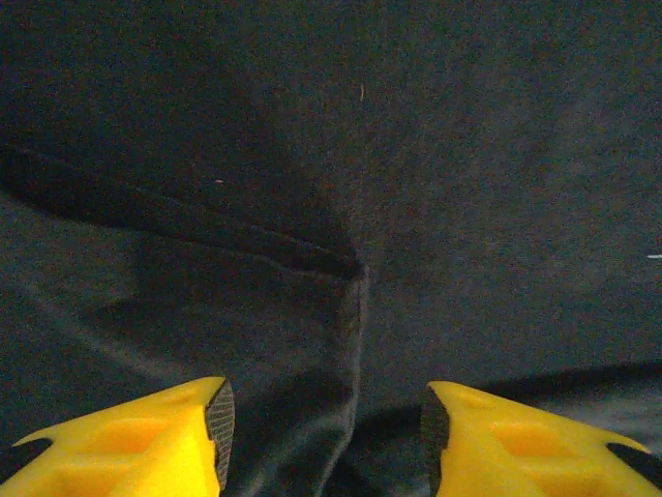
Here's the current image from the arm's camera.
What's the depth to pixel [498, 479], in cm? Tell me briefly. The estimated depth of pixel [498, 479] from the camera is 5.6 centimeters.
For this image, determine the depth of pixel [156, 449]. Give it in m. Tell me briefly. The estimated depth of pixel [156, 449] from the camera is 0.062 meters.
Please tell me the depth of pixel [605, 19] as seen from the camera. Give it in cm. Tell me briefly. The camera sees pixel [605, 19] at a depth of 12.2 centimeters.
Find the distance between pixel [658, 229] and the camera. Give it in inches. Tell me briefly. Seen from the camera, pixel [658, 229] lies at a depth of 5.2 inches.
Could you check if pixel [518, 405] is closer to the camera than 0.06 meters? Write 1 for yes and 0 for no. 0
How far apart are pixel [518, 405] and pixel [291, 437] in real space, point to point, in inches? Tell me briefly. Pixel [291, 437] lies at a distance from pixel [518, 405] of about 3.5 inches.
